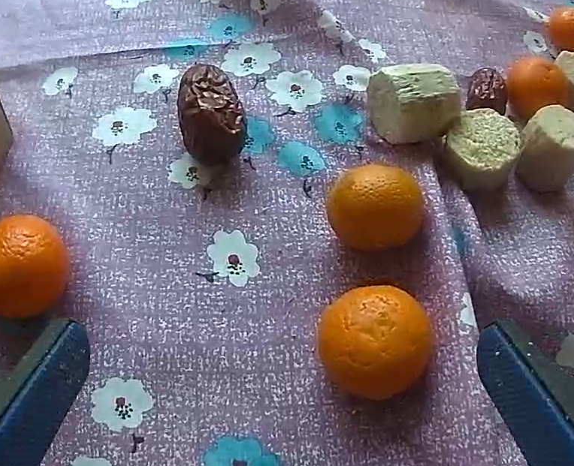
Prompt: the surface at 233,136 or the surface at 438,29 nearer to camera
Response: surface at 233,136

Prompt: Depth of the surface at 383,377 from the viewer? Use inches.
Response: 5

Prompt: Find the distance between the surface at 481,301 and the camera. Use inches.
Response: 6

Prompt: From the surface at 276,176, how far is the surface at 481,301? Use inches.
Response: 4

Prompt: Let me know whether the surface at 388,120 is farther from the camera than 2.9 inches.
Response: Yes.

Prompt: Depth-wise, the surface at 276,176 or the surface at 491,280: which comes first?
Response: surface at 491,280

